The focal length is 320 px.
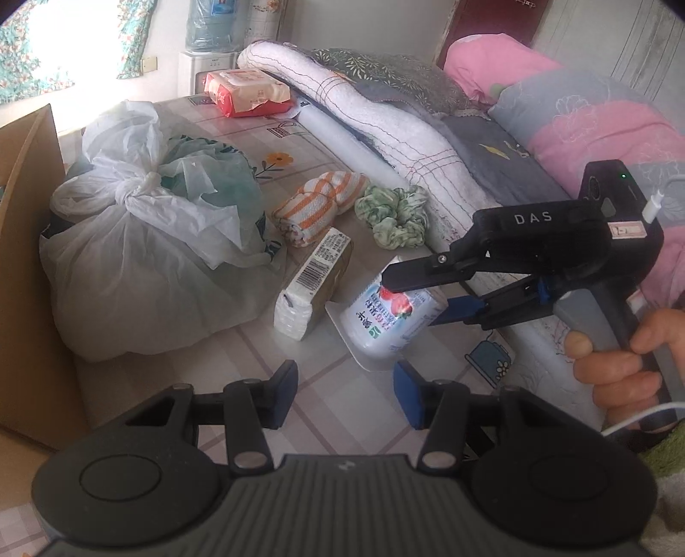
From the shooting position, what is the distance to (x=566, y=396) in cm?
26.2

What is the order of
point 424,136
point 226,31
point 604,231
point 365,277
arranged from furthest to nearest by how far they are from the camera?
point 226,31 > point 424,136 > point 365,277 > point 604,231

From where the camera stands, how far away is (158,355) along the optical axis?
19.2 cm

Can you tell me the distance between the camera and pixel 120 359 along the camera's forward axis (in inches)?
7.08

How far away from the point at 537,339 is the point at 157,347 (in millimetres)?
328

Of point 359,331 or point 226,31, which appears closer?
point 359,331

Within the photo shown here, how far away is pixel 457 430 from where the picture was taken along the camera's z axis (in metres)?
0.070

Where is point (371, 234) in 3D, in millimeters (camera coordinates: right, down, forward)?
(27, -61, 334)

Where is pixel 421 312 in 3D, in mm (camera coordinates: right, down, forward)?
(46, 13, 188)

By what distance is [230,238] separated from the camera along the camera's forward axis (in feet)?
0.667

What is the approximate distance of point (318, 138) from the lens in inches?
18.10

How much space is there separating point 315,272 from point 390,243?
0.387 ft

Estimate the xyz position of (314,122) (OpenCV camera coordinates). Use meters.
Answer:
(-0.050, -0.272, 0.461)

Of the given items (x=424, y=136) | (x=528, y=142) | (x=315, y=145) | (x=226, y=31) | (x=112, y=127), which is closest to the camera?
(x=112, y=127)

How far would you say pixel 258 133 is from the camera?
429 millimetres

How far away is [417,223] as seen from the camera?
336 mm

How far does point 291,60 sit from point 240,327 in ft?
1.650

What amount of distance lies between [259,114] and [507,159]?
485 millimetres

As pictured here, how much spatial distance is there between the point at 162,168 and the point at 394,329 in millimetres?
197

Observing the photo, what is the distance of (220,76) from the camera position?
0.448m

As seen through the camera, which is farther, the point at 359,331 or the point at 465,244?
the point at 359,331

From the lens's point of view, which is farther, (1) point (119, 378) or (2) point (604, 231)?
(1) point (119, 378)

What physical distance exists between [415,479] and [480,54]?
98.2 centimetres
